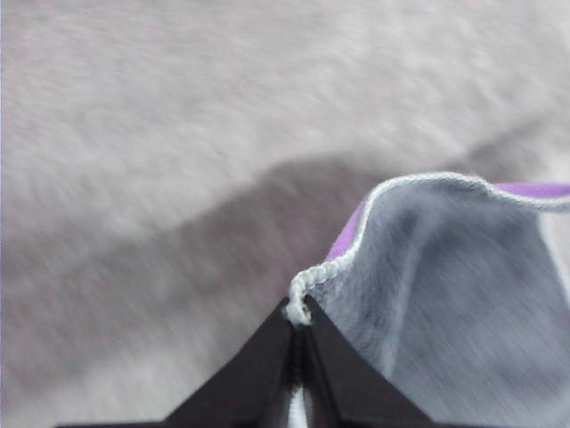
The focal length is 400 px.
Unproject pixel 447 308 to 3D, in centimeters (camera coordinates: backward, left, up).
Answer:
(-21.9, -8.2, -5.1)

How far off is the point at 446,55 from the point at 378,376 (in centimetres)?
24.0

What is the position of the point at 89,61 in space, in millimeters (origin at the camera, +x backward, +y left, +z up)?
(-160, 81, 60)

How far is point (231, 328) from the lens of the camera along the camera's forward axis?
6.67 inches

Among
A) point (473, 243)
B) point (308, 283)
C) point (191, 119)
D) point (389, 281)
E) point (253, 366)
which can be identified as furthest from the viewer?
point (473, 243)

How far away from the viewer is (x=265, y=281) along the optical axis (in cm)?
18.0

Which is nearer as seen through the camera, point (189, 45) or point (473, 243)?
point (189, 45)

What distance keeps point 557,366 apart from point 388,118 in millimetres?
172

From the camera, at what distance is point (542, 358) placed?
231 mm

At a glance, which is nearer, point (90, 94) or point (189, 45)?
point (90, 94)

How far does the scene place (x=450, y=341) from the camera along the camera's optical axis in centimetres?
21.5

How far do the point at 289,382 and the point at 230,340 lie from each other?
0.241ft

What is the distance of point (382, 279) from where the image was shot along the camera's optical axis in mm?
205

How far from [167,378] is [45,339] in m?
0.04

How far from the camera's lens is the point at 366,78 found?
22.8 centimetres

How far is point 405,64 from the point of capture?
0.24 meters

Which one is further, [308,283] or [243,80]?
[243,80]

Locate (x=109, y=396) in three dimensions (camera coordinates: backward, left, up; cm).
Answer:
(-14.5, 6.7, -6.5)

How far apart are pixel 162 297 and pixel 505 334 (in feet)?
0.61

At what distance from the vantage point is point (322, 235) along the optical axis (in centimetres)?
19.8

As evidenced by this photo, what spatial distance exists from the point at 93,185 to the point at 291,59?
0.370ft

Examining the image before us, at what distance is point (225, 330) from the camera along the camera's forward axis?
0.552ft

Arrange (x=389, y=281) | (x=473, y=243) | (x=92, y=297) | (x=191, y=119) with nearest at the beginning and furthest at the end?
(x=92, y=297) → (x=191, y=119) → (x=389, y=281) → (x=473, y=243)
